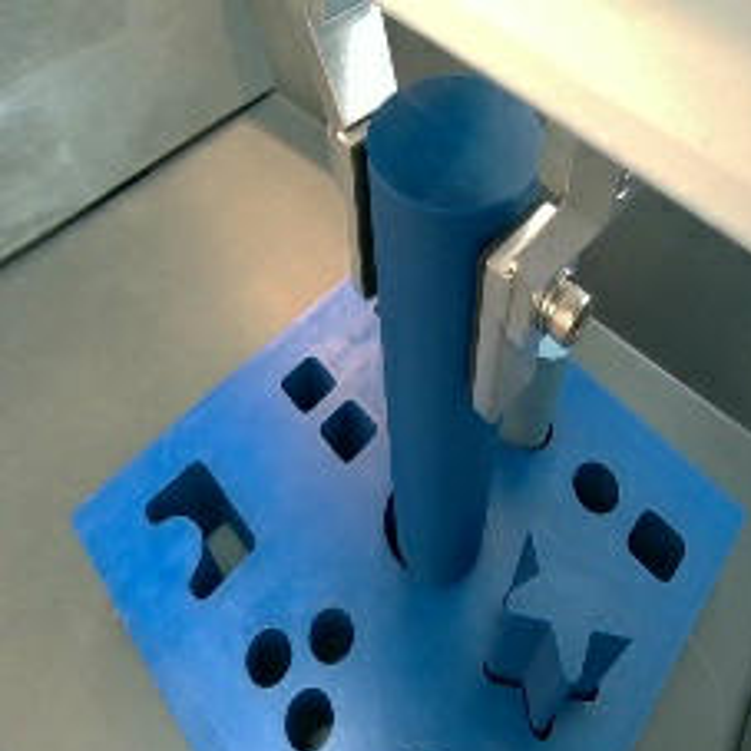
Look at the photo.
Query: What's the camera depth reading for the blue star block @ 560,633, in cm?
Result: around 16.9 cm
